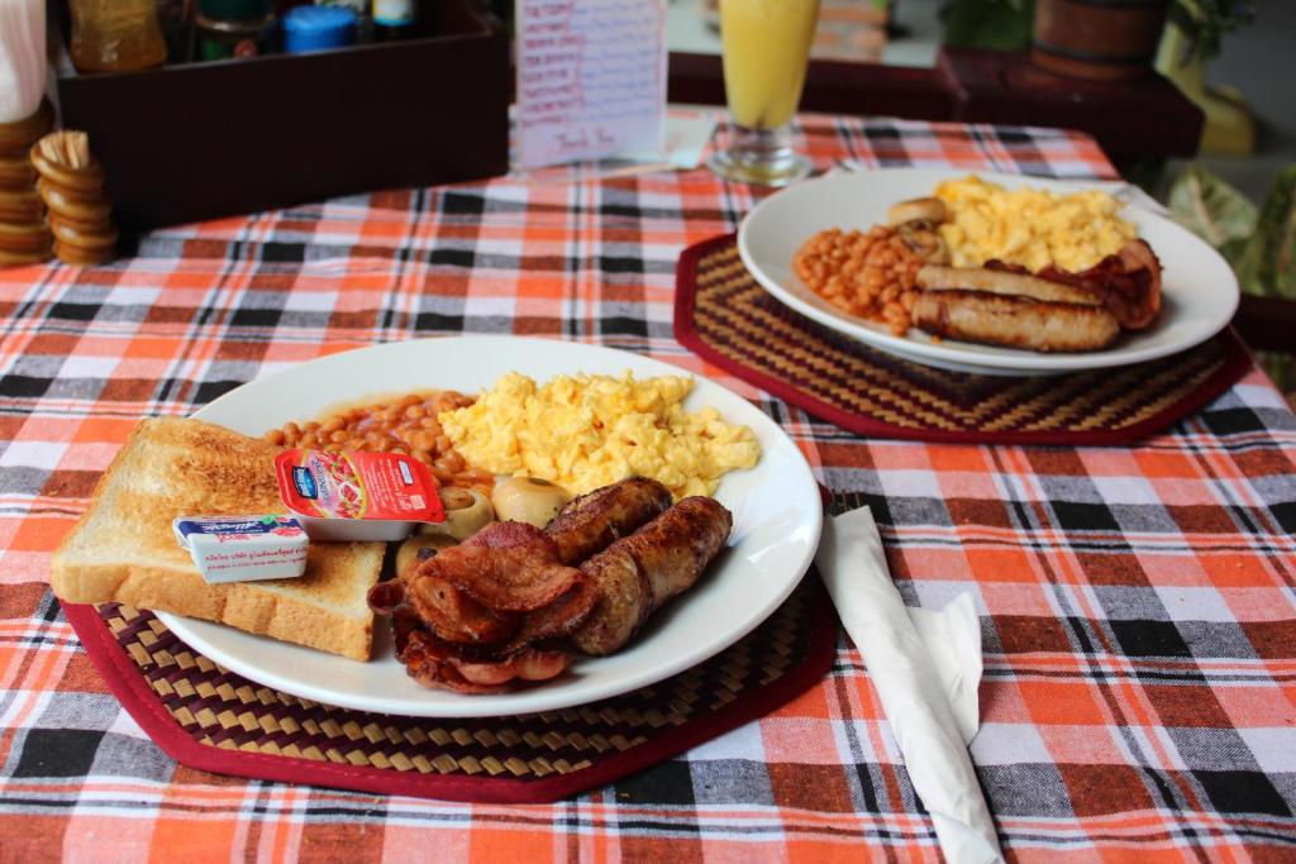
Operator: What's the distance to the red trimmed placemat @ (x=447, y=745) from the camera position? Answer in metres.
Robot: Around 0.673 metres
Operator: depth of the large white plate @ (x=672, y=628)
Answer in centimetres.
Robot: Around 70.1 centimetres
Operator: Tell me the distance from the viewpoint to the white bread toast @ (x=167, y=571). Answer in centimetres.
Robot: Around 67.3 centimetres
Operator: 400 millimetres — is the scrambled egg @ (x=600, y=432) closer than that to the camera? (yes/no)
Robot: No
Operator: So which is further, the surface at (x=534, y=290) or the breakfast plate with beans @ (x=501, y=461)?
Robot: The surface at (x=534, y=290)
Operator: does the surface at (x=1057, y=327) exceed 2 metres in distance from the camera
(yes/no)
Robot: No
